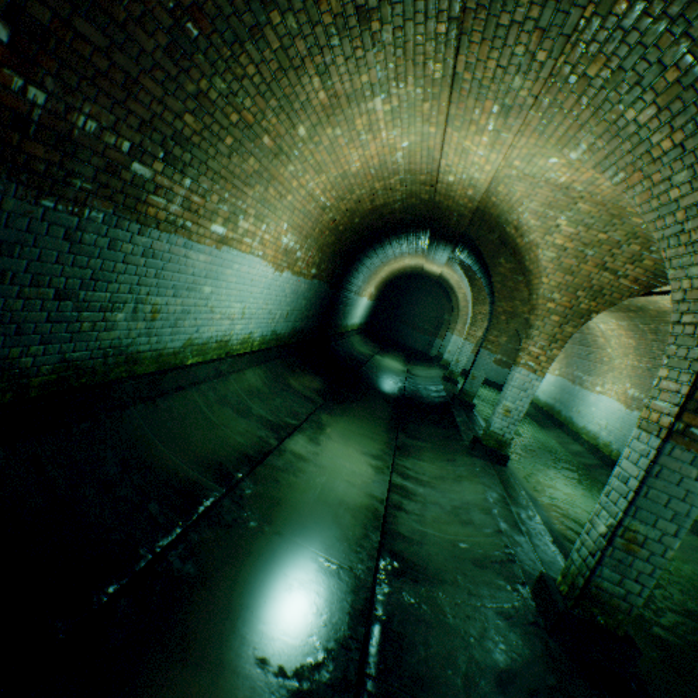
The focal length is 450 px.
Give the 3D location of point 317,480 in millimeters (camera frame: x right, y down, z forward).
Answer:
(-434, 1721, 5866)

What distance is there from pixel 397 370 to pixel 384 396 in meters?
6.62

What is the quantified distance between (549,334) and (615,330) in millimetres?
8853

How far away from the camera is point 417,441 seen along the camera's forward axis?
9.23 m

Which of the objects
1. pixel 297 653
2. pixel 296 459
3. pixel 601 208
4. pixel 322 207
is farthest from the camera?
pixel 322 207

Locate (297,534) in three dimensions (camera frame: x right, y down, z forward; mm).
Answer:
(-531, 1859, 4489)

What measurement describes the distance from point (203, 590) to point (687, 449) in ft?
12.4

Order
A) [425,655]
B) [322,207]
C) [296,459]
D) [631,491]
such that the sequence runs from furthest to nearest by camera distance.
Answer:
[322,207] → [296,459] → [631,491] → [425,655]

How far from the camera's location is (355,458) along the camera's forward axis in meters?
7.26

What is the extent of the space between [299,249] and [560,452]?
11.7 meters

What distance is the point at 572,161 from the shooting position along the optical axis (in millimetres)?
5593

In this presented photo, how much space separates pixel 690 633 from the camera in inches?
246

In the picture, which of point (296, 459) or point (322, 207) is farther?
point (322, 207)

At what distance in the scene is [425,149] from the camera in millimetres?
6923

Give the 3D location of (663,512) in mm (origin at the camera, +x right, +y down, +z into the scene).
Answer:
(2404, 1265, 3685)

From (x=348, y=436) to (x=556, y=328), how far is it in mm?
4175

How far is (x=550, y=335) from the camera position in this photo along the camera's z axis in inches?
330

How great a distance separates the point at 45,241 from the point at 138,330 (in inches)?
63.4

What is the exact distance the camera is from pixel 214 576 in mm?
3436

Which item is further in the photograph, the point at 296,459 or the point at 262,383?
the point at 262,383

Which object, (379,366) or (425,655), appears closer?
(425,655)

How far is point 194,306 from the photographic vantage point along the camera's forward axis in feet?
17.6

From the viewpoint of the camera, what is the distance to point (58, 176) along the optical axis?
2.79 meters
